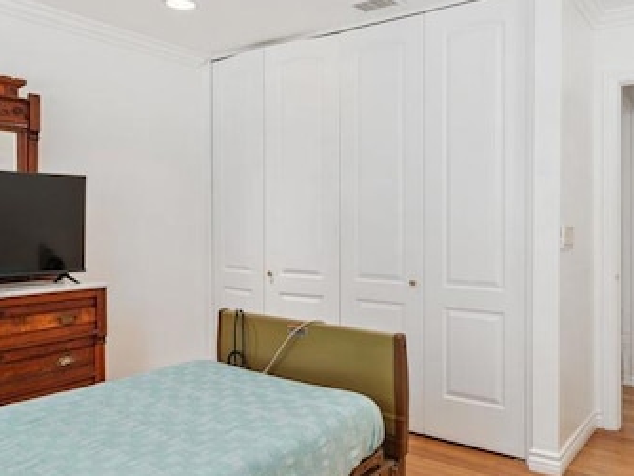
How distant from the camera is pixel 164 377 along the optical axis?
2.11 metres

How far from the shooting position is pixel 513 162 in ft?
9.50

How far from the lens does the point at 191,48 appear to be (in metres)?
4.35

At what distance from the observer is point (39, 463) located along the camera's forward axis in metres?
1.41

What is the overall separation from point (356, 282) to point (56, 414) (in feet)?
6.77

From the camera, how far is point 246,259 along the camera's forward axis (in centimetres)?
422

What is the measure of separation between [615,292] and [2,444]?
314 centimetres

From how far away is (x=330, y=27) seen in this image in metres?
3.68

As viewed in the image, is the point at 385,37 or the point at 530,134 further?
the point at 385,37

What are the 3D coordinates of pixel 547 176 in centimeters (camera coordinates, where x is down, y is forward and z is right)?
(-31, 273, 117)

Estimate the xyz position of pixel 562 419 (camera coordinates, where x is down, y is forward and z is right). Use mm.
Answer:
(942, 2692, 1274)

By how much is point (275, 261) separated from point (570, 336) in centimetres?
206

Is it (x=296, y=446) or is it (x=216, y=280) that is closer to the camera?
(x=296, y=446)

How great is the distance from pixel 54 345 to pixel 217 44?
2.33 metres

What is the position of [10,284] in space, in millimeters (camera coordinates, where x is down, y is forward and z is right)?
(273, 3332, -1659)

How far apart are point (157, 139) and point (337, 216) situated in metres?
1.51

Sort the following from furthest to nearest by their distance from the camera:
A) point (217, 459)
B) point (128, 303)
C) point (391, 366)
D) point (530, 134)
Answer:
point (128, 303)
point (530, 134)
point (391, 366)
point (217, 459)

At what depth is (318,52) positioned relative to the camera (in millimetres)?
3774

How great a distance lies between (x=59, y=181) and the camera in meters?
3.34

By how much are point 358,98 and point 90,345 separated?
2.11m

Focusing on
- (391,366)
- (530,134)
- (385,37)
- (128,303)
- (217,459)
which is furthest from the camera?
(128,303)

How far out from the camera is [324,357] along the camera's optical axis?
6.87 ft

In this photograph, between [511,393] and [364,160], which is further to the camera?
[364,160]
